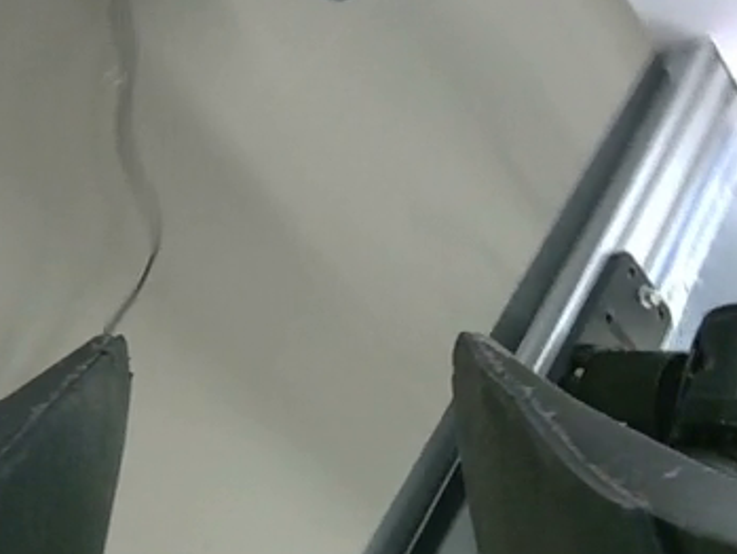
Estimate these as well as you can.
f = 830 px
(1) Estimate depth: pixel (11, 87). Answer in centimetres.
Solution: around 30.6 centimeters
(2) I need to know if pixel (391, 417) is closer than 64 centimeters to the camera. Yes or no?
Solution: yes
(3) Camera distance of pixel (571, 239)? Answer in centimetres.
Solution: around 53.4 centimeters
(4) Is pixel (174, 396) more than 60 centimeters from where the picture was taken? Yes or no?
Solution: no
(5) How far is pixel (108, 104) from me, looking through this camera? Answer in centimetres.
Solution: around 33.2 centimeters
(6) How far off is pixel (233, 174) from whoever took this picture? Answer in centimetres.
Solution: around 37.0 centimeters
